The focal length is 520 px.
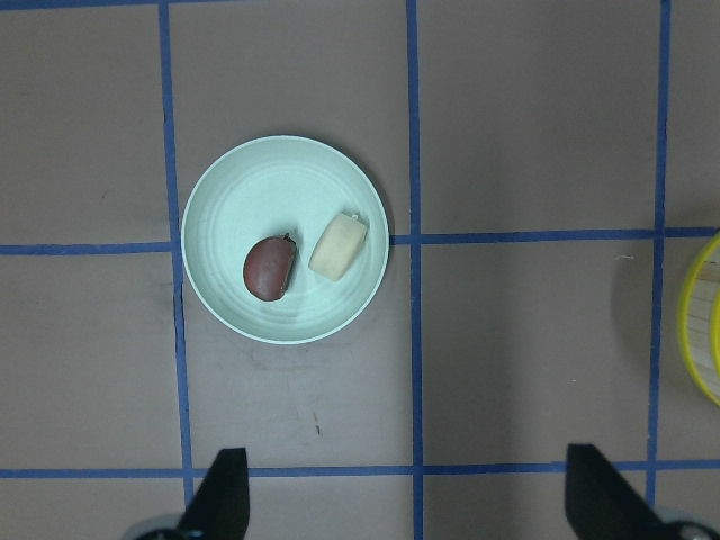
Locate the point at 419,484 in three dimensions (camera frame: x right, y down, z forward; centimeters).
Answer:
(5.6, 22.4, 54.2)

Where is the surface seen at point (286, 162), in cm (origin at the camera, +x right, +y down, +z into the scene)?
(-7.7, -10.5, 51.1)

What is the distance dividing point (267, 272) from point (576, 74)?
0.353 m

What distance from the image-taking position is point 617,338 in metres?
0.525

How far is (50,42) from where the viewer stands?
1.674 ft

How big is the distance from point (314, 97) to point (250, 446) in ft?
1.185

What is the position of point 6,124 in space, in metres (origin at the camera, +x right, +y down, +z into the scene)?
(-0.359, -0.145, 0.518)

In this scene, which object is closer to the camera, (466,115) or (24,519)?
(466,115)

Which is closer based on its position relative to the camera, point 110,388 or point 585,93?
point 585,93

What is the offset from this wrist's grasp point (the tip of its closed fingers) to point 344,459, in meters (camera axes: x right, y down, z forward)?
(-0.033, 0.140, 0.381)

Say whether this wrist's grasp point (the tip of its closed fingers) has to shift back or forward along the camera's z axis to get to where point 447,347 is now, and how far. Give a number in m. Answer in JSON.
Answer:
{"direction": "forward", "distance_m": 0.368}

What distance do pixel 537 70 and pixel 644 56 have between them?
0.341 feet

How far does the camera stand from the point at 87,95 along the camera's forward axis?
0.514 meters

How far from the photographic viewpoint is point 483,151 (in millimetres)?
511

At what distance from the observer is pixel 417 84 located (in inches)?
19.97

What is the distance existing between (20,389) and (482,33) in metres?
0.592

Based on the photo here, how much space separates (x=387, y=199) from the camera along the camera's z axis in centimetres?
51.7

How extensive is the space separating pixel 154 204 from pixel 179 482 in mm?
291

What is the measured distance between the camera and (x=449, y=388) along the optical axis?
0.532 m

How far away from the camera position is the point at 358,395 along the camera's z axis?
0.535 metres

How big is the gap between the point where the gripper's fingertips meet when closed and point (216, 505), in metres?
0.063

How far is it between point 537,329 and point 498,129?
0.202m

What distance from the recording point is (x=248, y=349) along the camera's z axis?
0.533m

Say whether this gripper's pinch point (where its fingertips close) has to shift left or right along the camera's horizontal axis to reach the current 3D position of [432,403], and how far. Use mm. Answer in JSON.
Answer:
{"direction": "right", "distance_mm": 58}

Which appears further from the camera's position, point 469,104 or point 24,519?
point 24,519
